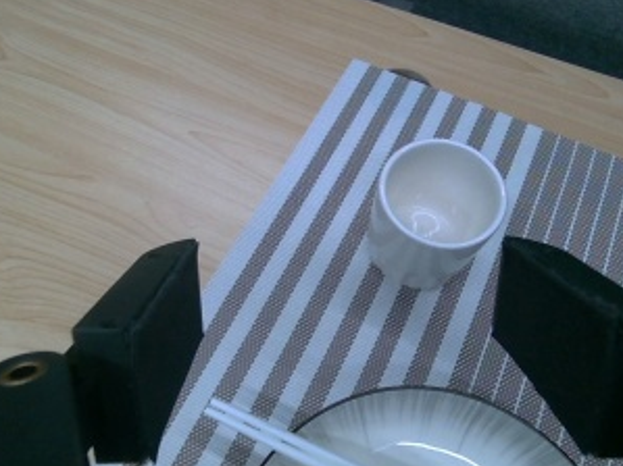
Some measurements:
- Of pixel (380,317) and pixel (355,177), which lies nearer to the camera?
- Pixel (380,317).
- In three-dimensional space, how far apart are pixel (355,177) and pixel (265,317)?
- 112 millimeters.
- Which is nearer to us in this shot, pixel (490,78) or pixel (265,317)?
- Pixel (265,317).
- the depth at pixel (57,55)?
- 358 millimeters.
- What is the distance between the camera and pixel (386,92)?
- 341 millimeters.
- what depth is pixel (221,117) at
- 332 millimeters.
